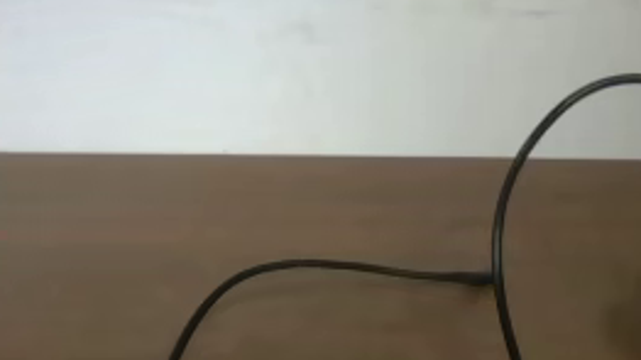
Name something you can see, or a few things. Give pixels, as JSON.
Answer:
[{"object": "cable", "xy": [515, 341]}]

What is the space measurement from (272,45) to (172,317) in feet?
0.796

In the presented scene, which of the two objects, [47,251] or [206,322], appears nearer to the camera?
[206,322]

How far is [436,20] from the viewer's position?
58.7cm

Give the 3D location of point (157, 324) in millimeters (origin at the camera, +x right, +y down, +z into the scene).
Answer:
(-85, 78, 445)

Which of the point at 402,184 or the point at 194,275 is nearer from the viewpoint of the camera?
the point at 194,275

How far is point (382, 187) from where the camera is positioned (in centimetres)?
58.8

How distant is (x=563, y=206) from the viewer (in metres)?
0.542

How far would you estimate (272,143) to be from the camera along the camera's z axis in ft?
2.125

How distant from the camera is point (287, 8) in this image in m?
0.601

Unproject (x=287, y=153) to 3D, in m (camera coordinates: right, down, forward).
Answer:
(-0.023, -0.020, 0.649)

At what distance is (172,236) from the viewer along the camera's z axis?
1.760 feet

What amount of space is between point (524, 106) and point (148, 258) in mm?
295

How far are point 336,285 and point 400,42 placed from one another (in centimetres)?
21.4

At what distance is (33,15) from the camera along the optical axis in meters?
0.634

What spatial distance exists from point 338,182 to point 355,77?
0.082m

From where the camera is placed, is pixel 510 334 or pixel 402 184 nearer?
pixel 510 334

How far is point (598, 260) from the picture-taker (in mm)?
472
